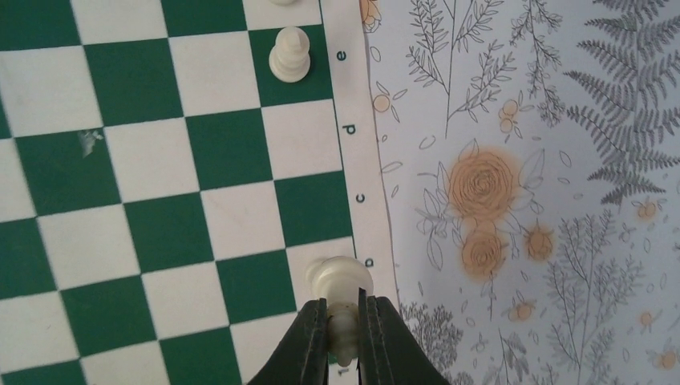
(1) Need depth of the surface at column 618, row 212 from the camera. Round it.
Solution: It's roughly 22 centimetres from the lens.
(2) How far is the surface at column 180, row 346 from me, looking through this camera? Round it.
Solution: The surface at column 180, row 346 sits about 18 centimetres away.
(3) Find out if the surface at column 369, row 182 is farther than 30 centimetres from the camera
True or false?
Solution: false
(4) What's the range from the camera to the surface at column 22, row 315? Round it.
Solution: About 17 centimetres.
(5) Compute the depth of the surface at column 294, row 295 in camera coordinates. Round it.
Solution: The depth is 19 centimetres.
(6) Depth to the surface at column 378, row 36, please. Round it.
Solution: Estimated at 18 centimetres.
